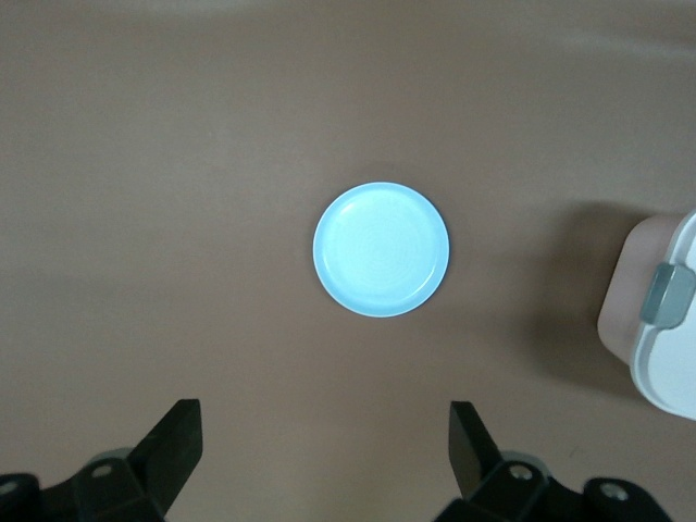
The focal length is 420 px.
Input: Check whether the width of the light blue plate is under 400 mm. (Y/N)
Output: Y
